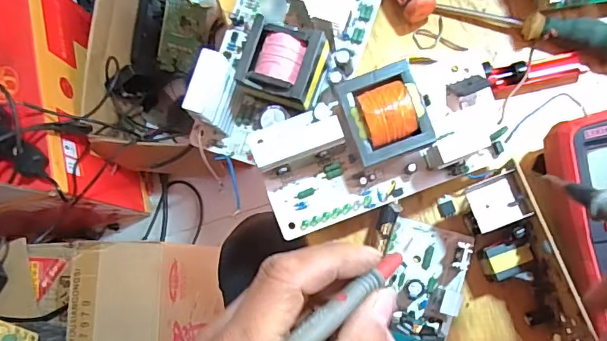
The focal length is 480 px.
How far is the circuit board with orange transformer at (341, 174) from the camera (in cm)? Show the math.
Endpoints: (264, 184), (494, 100)
Actual size: about 15.9 cm
Apparent size = sqrt((494 - 264)^2 + (184 - 100)^2) = 245 px
Distance = focal length * actual size / apparent size = 480 * 15.9 / 245 = 31.2 cm
